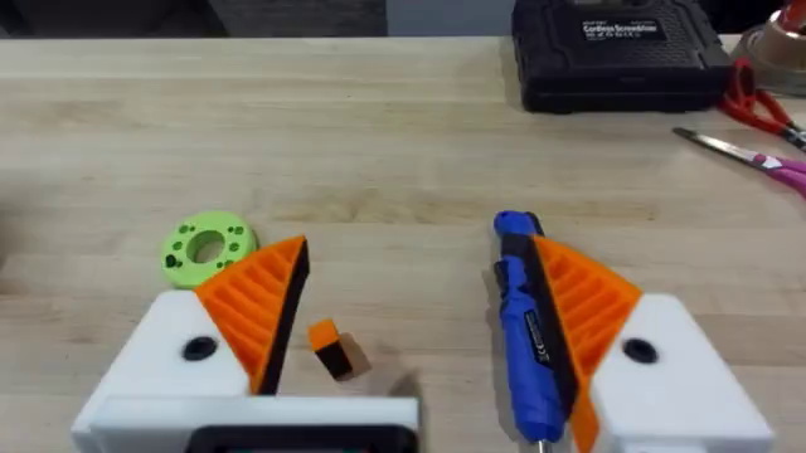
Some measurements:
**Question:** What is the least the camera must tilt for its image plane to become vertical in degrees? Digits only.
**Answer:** 58

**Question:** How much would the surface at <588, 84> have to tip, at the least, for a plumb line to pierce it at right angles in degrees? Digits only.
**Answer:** 84

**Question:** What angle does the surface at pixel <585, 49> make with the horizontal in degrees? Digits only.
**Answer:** 1

